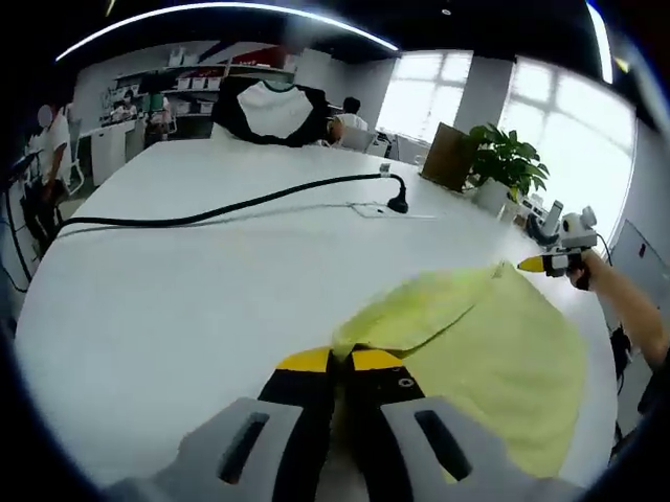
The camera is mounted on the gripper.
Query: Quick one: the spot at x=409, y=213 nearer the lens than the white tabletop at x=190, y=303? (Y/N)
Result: N
